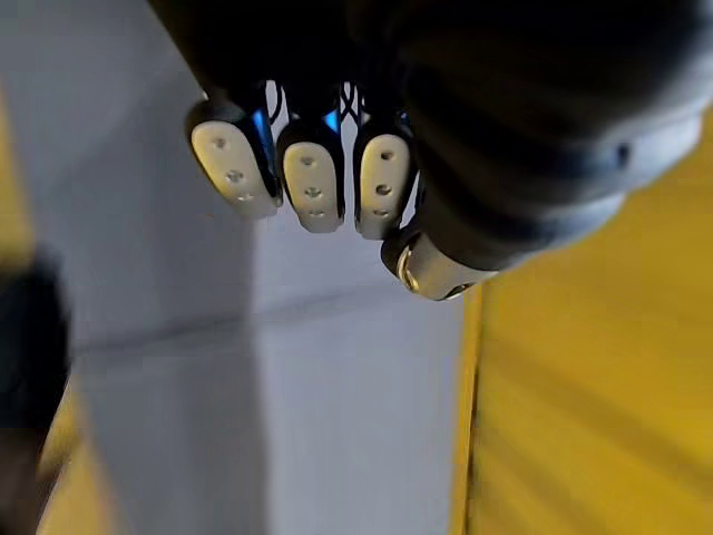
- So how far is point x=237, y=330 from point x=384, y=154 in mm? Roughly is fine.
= 734
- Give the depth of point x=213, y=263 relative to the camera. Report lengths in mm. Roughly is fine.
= 682
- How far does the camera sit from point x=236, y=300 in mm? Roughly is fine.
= 722
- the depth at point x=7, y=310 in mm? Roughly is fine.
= 200
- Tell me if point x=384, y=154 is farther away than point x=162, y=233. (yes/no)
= No
